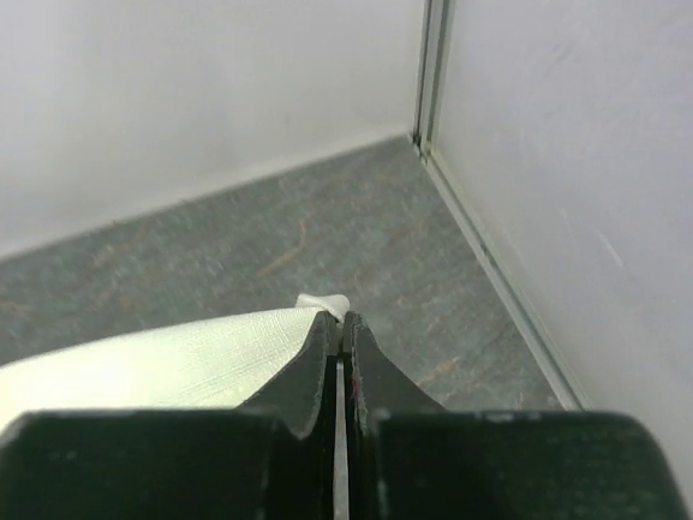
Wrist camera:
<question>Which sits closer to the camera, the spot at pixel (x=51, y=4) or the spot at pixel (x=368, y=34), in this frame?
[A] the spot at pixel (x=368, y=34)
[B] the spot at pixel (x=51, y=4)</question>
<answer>B</answer>
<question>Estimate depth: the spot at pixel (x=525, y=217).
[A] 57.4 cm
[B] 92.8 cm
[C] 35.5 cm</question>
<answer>A</answer>
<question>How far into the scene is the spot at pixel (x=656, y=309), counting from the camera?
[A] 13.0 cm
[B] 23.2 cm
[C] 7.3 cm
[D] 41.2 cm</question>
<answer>D</answer>
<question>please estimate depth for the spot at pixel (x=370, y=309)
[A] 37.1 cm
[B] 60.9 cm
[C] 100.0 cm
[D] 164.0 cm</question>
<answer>B</answer>
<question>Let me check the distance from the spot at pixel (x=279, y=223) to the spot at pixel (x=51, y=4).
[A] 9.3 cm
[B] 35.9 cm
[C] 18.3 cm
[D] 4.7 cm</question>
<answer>B</answer>
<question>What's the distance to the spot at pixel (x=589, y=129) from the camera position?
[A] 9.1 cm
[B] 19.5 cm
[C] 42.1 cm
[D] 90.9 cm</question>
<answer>C</answer>
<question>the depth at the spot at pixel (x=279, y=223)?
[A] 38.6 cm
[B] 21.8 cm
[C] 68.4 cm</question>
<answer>C</answer>
